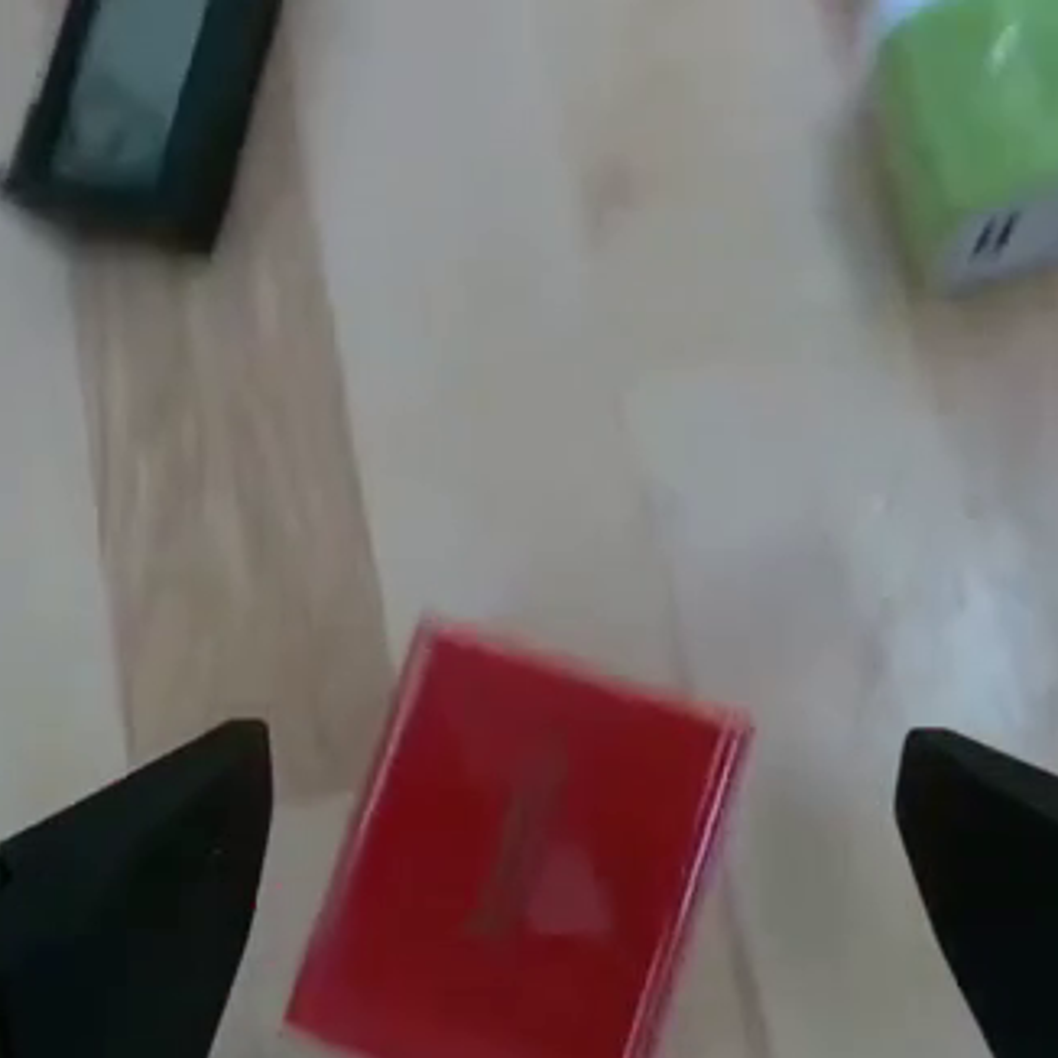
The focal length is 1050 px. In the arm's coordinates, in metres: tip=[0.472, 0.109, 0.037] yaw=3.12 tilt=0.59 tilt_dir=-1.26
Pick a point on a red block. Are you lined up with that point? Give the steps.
Red block: pixel (517, 877)
Spot straight below the gripper: (613, 773)
Gap right in the picture ~ -0.012 m
Gap up in the picture ~ -0.012 m
Picture right, in the arm's axes = (cos(yaw), sin(yaw)) = (cos(3.12), sin(3.12)) = (-1.000, 0.022)
Picture up, in the arm's axes = (-sin(yaw), cos(yaw)) = (-0.022, -1.000)
Move = gap right * picture right + gap up * picture up = -0.012 * (-1.000, 0.022) + (-0.012) * (-0.022, -1.000) = (0.012, 0.012) m
Goal = tip + move = (0.472, 0.109) + (0.012, 0.012) = (0.484, 0.121) m
Distance to move = sqrt(0.012**2 + 0.012**2) = 0.017 m
Lined up (within 0.02 m)? 0.017 < 0.02, so yes
